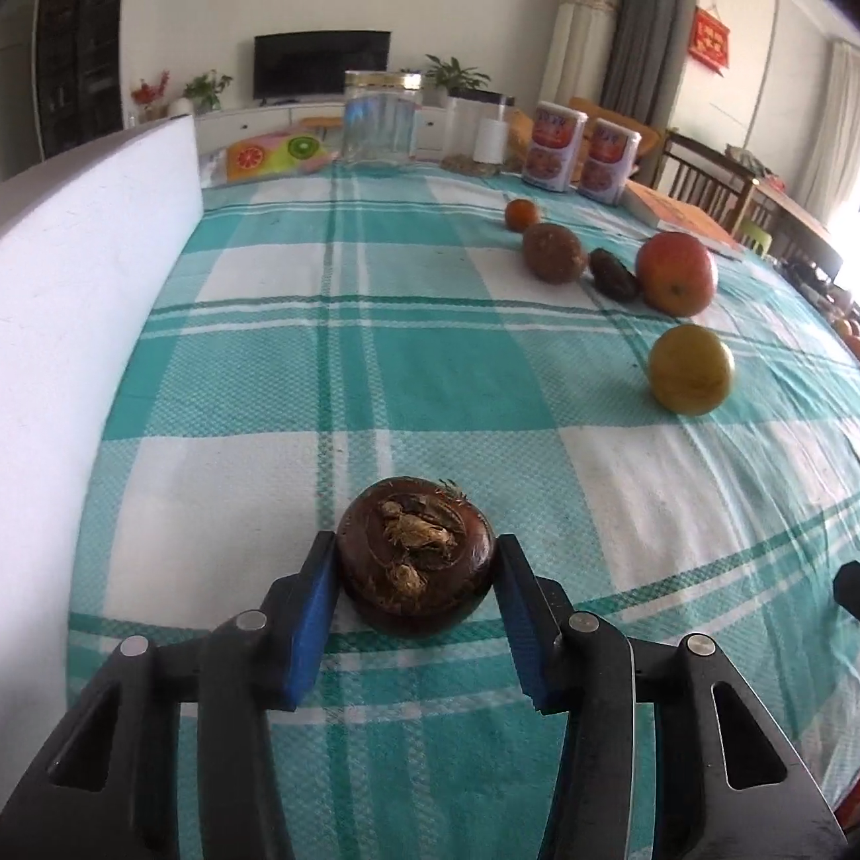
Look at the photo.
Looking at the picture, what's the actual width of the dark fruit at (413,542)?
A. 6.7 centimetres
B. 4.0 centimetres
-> B
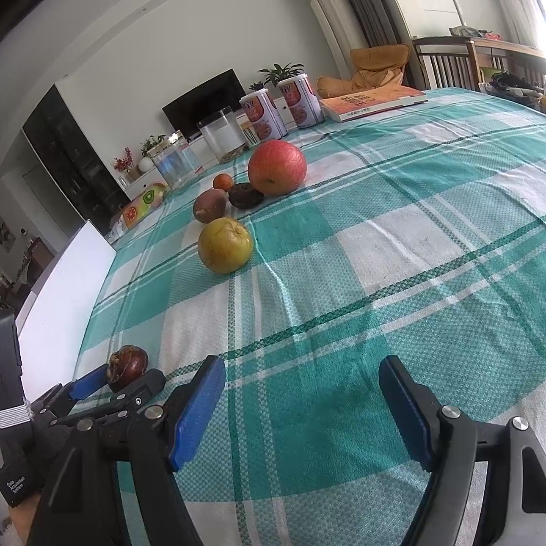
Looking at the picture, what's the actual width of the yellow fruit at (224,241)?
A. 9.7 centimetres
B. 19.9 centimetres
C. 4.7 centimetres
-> C
